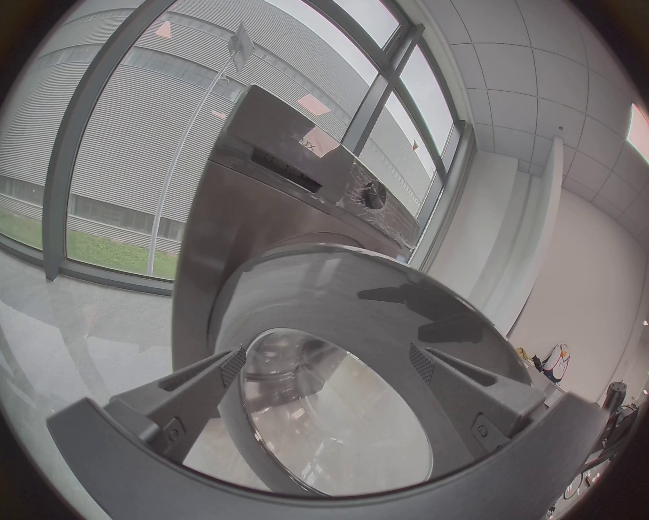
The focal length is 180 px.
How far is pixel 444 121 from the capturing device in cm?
156.2

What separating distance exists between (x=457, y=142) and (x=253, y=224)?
2.809 meters

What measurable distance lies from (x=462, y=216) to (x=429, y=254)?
85.5 cm

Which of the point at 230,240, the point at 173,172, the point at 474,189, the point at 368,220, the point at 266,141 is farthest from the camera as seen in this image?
the point at 474,189

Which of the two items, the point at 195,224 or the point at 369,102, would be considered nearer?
the point at 195,224

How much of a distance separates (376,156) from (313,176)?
125.6 cm

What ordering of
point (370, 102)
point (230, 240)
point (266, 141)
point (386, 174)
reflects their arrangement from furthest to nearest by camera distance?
point (386, 174)
point (370, 102)
point (230, 240)
point (266, 141)

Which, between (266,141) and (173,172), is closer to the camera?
(266,141)

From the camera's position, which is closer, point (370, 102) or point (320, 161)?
point (320, 161)

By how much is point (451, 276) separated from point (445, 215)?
88.0 centimetres

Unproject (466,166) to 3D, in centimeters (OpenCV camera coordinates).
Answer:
(200.6, -130.4, 186.1)

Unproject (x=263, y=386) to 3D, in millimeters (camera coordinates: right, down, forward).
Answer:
(-178, 371, 430)

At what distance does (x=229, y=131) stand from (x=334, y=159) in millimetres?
168

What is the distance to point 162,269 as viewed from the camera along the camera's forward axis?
30.24 inches

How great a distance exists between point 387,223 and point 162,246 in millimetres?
1067

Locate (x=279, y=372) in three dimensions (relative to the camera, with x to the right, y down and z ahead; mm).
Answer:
(-131, 331, 454)

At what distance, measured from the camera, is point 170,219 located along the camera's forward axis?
27.94 inches

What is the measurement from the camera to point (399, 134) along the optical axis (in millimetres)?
1269

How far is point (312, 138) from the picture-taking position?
23.6 cm

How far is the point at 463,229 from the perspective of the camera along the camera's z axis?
2.087 m

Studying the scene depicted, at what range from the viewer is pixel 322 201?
0.294 m

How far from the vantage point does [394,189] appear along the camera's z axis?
5.092 ft

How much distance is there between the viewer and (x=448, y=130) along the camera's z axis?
1.702m
